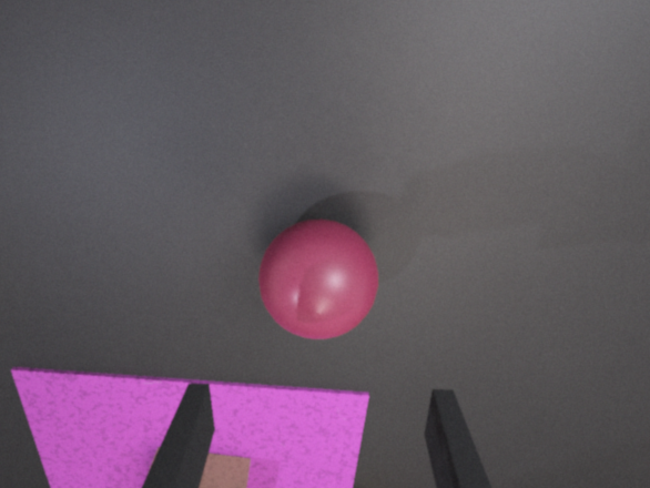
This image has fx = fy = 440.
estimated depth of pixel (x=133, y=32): 187 millimeters
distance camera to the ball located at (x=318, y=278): 183 millimeters
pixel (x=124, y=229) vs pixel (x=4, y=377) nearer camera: pixel (x=124, y=229)
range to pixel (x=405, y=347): 268 millimeters
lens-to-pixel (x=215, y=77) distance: 195 millimeters
